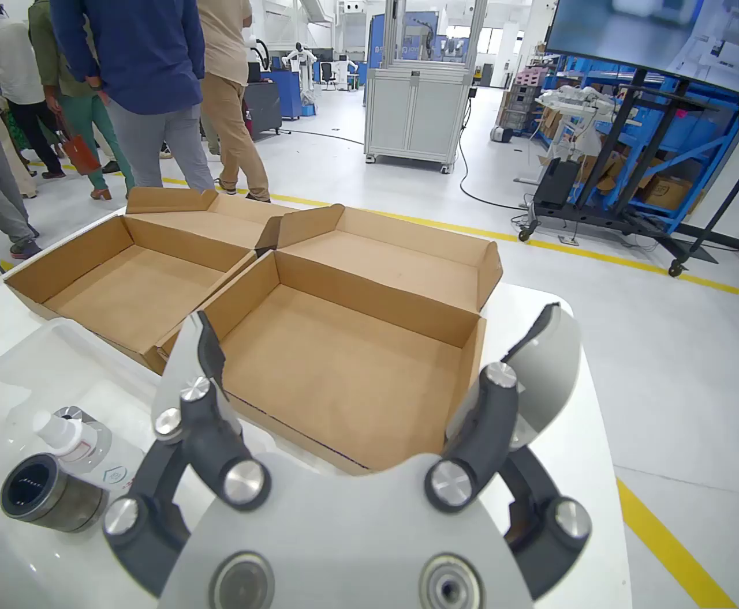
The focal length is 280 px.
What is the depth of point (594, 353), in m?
1.12
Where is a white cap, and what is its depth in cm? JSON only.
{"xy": [62, 434], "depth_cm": 17.6}
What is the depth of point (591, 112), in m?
1.73
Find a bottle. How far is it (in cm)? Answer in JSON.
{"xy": [88, 451], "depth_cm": 19.1}
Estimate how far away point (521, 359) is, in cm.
8.4
